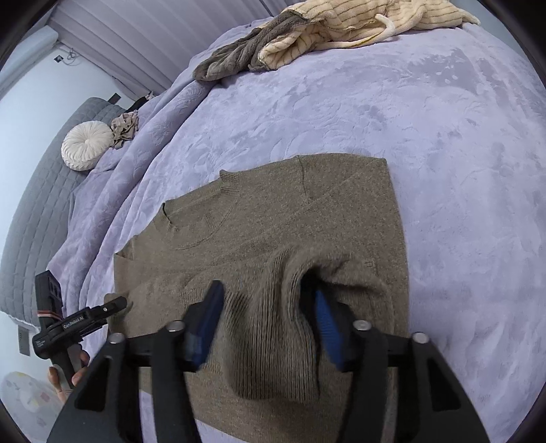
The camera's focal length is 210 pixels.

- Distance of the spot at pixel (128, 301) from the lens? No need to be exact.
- 253 millimetres
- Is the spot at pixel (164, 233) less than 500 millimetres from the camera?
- yep
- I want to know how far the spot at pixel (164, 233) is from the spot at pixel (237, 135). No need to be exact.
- 187 millimetres
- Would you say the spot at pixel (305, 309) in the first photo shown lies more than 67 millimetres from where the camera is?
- yep
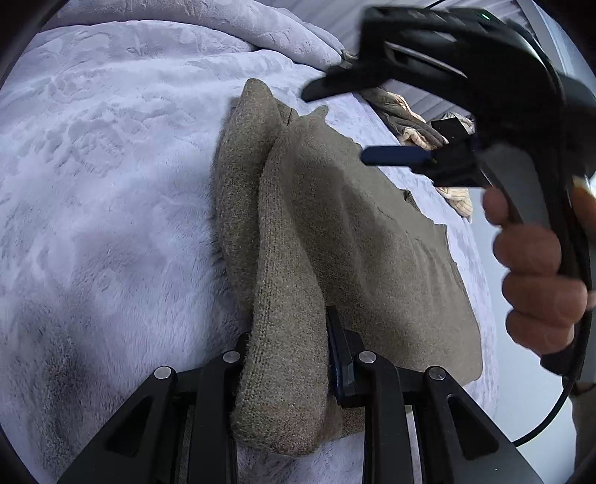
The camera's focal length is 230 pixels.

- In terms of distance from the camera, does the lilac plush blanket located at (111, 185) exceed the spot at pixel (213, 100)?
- nope
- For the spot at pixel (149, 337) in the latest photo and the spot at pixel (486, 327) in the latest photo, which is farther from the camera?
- the spot at pixel (486, 327) in the latest photo
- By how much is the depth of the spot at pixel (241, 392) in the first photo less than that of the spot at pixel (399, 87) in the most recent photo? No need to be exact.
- 1184 millimetres
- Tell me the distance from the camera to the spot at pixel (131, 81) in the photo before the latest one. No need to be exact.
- 1307 millimetres
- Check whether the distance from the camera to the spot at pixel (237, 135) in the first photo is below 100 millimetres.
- nope
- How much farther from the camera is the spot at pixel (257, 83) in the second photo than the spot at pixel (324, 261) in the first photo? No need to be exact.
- 34 millimetres
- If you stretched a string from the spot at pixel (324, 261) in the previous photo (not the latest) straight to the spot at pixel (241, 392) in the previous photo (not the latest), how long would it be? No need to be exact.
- 103 millimetres
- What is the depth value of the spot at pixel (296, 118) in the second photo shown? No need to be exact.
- 192 millimetres
